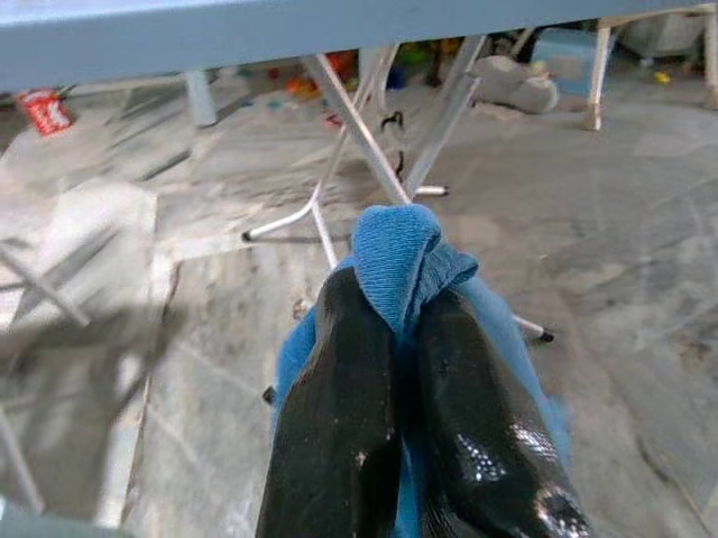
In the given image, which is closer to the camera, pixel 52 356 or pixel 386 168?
pixel 386 168

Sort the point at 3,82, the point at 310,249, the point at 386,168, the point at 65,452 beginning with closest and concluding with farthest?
1. the point at 3,82
2. the point at 386,168
3. the point at 65,452
4. the point at 310,249

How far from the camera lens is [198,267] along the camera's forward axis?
1.152 meters

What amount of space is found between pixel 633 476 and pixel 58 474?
1.004 metres

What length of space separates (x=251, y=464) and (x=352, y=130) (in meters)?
0.600

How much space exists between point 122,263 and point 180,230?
0.561 feet

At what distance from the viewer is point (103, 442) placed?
841mm

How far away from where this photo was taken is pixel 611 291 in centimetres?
103.2

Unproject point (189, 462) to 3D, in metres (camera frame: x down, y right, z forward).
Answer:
(0.350, -0.314, 0.816)

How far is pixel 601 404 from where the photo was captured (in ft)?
2.788

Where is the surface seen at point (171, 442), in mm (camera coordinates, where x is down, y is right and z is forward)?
(323, -357, 840)

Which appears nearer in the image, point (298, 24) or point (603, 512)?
point (298, 24)

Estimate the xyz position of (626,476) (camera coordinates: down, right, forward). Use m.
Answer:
(0.354, 0.449, 0.765)

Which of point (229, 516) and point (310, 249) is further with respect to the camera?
point (310, 249)

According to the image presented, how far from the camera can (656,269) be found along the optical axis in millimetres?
1075

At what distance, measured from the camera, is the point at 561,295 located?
1.030 m

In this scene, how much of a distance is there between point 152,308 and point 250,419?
15.70 inches

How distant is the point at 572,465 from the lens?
2.565 feet

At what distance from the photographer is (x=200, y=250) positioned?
119.4 cm

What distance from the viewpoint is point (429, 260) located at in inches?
3.09

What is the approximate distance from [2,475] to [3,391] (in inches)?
9.26

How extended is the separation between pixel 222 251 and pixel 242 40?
925 mm

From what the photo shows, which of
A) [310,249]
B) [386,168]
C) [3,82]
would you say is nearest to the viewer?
[3,82]
